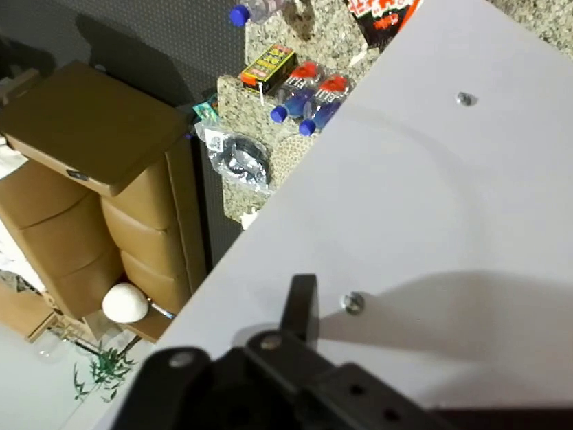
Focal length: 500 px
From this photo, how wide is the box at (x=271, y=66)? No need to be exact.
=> 7 centimeters, roughly.
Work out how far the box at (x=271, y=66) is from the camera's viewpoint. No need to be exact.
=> 105 centimeters, roughly.
